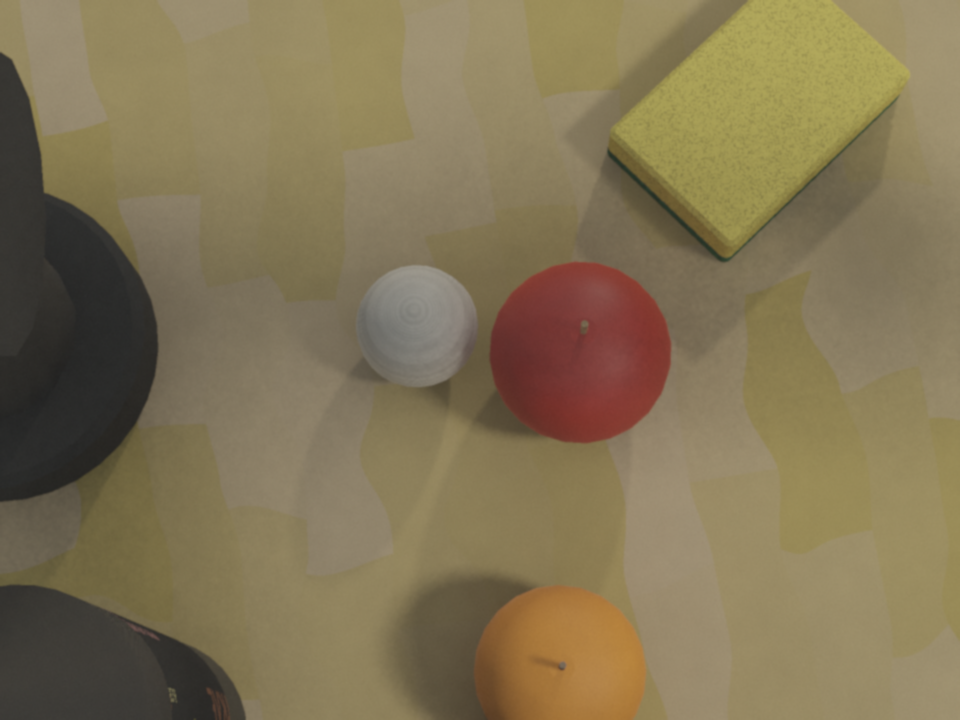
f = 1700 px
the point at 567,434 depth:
637 millimetres
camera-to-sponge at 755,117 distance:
682 millimetres
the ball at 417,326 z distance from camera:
640 millimetres
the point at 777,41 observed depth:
690 millimetres
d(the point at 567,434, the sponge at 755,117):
155 millimetres
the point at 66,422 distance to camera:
646 millimetres
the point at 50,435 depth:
645 millimetres
